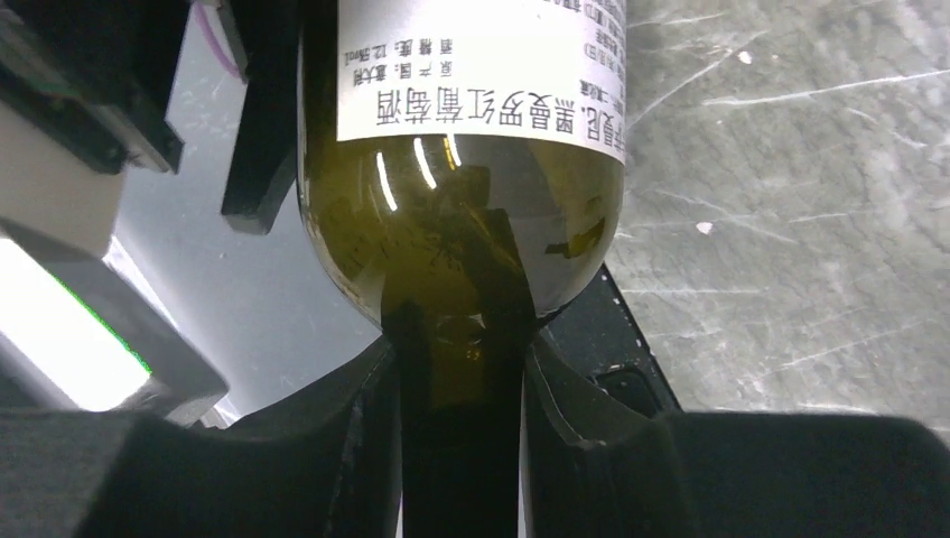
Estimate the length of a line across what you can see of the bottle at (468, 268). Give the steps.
Real span ~ 6.1 cm
Edge pixels: (325, 268), (596, 268)
Span in pixels = 596 - 325 = 271 px
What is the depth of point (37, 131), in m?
0.087
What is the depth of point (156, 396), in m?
0.084
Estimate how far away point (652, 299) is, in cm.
36.2
